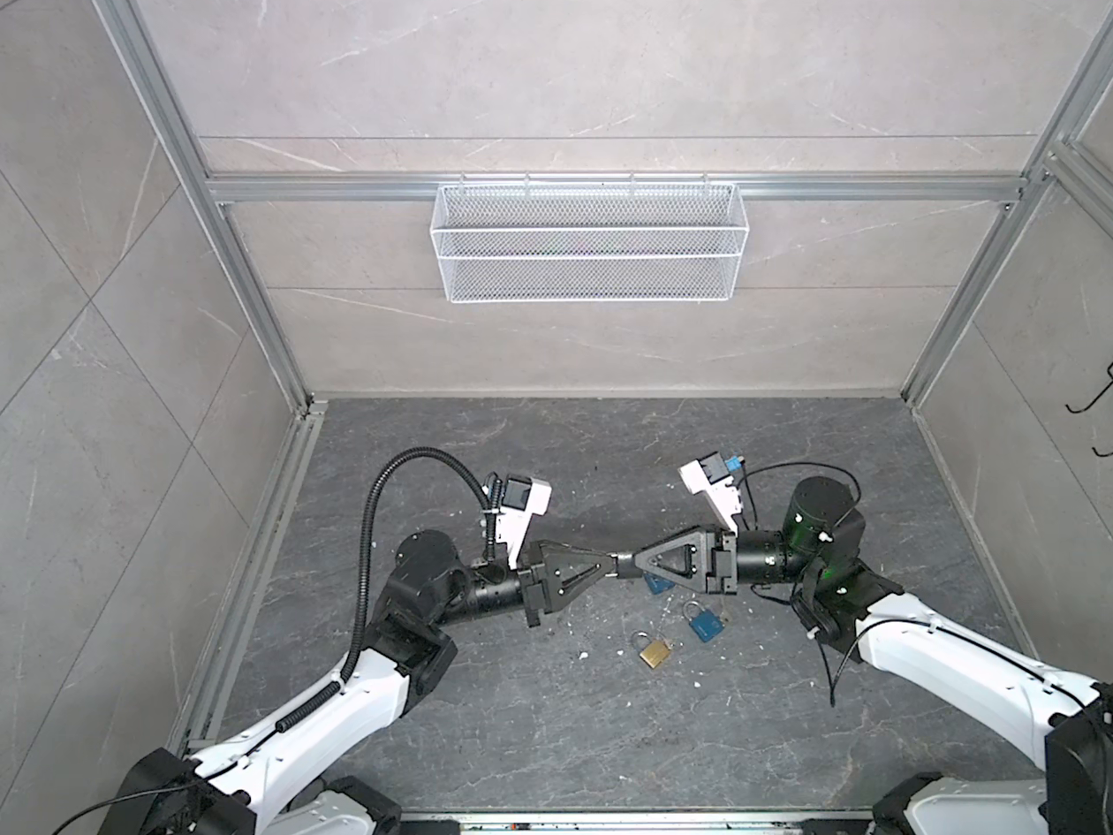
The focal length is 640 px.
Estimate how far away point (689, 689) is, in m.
0.879
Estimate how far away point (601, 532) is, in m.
1.047
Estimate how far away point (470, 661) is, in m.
0.906
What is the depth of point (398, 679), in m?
0.576
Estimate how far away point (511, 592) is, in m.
0.653
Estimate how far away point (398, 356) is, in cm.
120.2
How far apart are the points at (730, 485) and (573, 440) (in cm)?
50.9
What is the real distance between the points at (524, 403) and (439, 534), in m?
0.642
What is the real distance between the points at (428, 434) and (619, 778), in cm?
65.9
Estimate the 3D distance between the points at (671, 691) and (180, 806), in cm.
59.5
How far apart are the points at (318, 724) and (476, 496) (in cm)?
24.3
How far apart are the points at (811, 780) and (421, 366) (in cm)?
92.4
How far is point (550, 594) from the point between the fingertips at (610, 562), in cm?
7.5
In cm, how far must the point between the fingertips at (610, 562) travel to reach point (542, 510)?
10.1
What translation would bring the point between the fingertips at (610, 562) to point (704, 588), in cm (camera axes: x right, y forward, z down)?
9.5, -3.3, 2.2
